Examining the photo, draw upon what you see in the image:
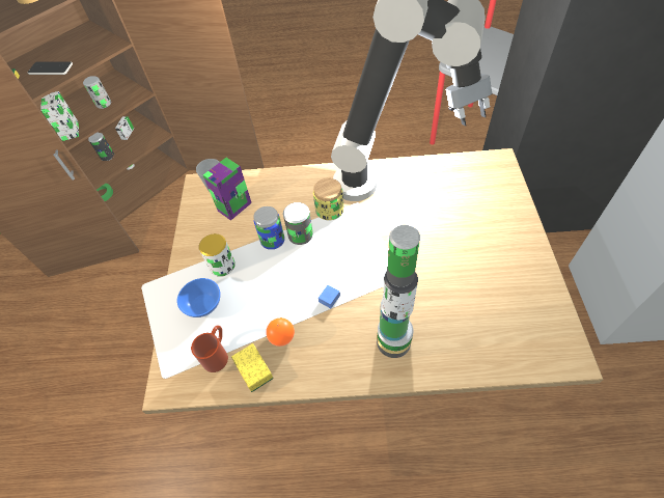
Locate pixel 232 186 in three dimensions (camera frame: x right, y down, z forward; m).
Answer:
(-0.287, -0.182, 1.343)

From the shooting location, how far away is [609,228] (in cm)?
165.2

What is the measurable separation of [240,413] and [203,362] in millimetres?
710

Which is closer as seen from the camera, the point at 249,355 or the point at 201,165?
the point at 249,355

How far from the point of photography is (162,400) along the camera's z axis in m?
1.111

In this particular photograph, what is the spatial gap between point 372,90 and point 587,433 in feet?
4.494

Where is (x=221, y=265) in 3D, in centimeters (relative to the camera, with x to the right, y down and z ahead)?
(-30.0, 4.4, 125.7)

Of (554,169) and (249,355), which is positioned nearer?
(249,355)

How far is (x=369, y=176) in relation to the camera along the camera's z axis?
143.9 centimetres

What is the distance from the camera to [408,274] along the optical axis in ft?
2.789

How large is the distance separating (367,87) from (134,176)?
5.719 feet

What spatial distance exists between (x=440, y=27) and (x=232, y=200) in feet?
2.403

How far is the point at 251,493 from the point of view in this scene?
1.557m

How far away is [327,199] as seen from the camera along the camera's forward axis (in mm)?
1315

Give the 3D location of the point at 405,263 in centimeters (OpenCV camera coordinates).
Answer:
(12.9, 2.5, 81.6)

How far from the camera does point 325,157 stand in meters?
2.455

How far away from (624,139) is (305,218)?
3.959 feet

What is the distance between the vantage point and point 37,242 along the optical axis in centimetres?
193.8

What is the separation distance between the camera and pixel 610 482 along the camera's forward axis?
1507mm

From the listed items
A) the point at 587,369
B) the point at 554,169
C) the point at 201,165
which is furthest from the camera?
the point at 554,169

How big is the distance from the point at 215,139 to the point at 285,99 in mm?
690

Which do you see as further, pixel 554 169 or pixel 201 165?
pixel 554 169

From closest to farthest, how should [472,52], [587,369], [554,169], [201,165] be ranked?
1. [472,52]
2. [587,369]
3. [201,165]
4. [554,169]
